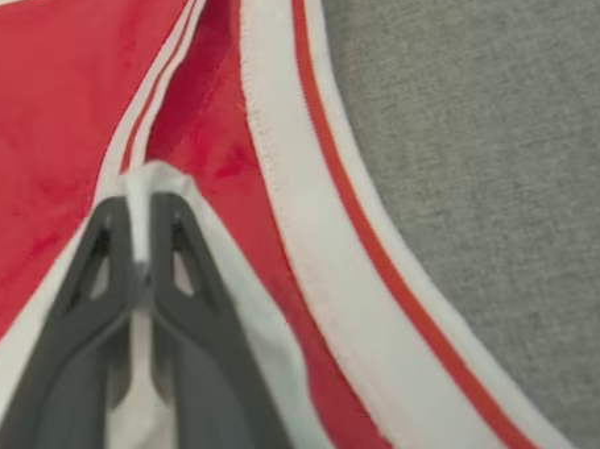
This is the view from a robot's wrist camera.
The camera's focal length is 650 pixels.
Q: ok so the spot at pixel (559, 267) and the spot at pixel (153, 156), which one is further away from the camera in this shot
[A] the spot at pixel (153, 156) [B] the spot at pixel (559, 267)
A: A
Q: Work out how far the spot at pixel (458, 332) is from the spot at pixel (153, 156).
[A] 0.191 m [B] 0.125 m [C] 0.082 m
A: C
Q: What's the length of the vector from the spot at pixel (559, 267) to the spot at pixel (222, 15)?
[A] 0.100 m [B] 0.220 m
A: A
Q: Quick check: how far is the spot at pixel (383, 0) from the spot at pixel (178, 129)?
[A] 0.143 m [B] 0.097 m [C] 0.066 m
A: C
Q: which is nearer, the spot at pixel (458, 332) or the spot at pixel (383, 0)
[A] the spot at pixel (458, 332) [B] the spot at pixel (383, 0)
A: A
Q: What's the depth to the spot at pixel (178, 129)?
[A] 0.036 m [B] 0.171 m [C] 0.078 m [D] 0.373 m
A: B
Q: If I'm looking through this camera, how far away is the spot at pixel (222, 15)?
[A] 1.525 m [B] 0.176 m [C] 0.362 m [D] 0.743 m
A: B
